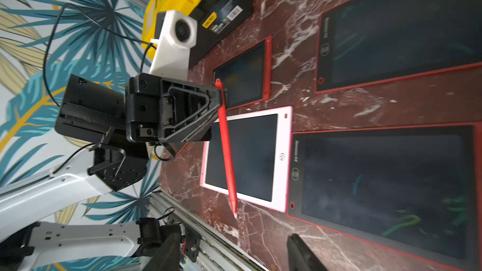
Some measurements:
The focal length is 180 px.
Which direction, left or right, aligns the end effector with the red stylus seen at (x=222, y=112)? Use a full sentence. For alignment with the red stylus seen at (x=222, y=112), the direction of travel is left.
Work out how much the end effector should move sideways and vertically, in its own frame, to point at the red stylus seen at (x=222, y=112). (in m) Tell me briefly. Move the gripper 0.011 metres left and 0.037 metres up.
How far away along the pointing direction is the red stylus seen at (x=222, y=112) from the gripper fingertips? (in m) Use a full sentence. The gripper's remaining advance to be level with the red stylus seen at (x=222, y=112) is 0.093 metres.
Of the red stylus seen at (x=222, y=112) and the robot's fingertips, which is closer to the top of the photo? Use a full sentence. The red stylus seen at (x=222, y=112) is nearer the top of the photo than the robot's fingertips.
